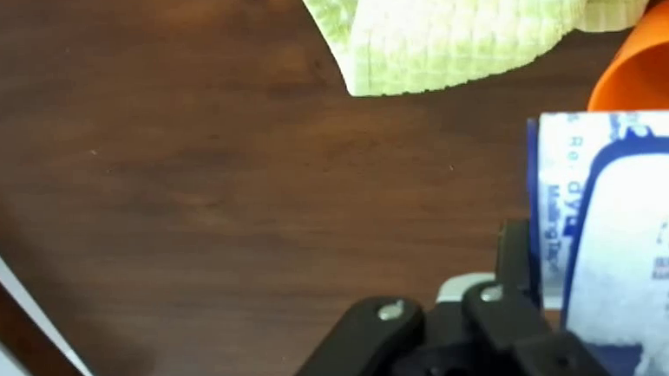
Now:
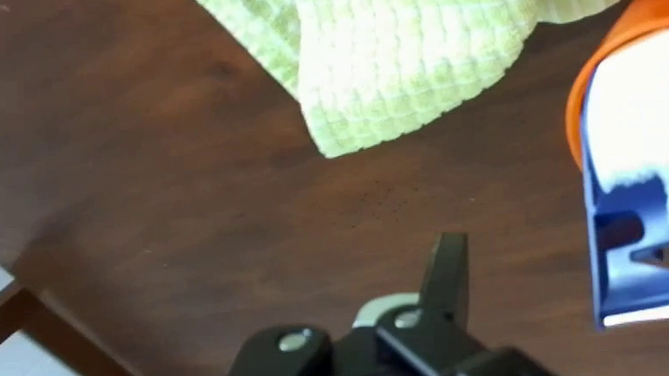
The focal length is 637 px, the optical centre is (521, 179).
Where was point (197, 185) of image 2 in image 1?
[178, 97]
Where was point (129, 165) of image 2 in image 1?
[111, 60]
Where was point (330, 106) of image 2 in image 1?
[377, 49]
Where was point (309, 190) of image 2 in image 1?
[294, 126]
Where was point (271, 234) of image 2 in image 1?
[238, 161]
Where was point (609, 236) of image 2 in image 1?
moved
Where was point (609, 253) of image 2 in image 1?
moved
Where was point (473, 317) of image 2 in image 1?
[413, 280]
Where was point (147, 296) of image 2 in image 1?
[72, 199]
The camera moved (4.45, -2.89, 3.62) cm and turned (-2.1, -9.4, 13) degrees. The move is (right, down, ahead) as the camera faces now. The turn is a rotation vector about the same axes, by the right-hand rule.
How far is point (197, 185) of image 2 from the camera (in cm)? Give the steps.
Same point in image 1: (178, 97)
Lens distortion: small
With the camera's turn undone = (178, 97) rotated by (2.1, 9.4, -13) degrees = (290, 143)
Shift in x = 290 − 197 = 93 px
Pixels from centre = 290 − 521 = -231 px
Depth = (focal length × move right − pixels from centre × move ahead) ÷ shift = (637 × 4.45 − (-231) × 3.62) ÷ 93 = (2834.65 − (-836.22)) ÷ 93 = 3670.87 ÷ 93 = 39.5 cm
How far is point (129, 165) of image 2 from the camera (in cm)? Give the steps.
Same point in image 1: (111, 60)
Lens distortion: small
With the camera's turn undone = (111, 60) rotated by (2.1, 9.4, -13) degrees = (227, 124)
Shift in x = 227 − 129 = 98 px
Pixels from centre = 227 − 521 = -294 px
Depth = (focal length × move right − pixels from centre × move ahead) ÷ shift = (637 × 4.45 − (-294) × 3.62) ÷ 98 = (2834.65 − (-1064.28)) ÷ 98 = 3898.93 ÷ 98 = 39.8 cm
